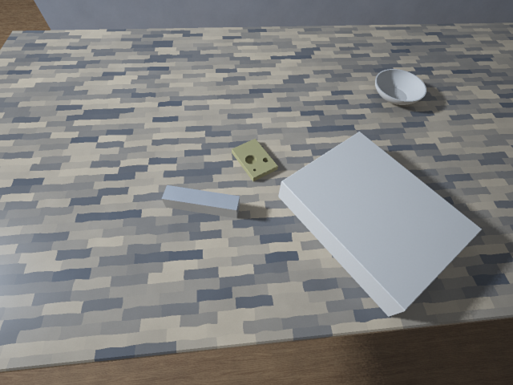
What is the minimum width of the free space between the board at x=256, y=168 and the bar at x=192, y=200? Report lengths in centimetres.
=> around 4cm
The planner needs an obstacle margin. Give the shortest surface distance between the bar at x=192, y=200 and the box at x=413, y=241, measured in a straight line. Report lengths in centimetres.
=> around 5cm
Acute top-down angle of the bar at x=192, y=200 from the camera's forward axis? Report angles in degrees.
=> around 84°
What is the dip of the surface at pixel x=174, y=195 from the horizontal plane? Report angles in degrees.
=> around 0°
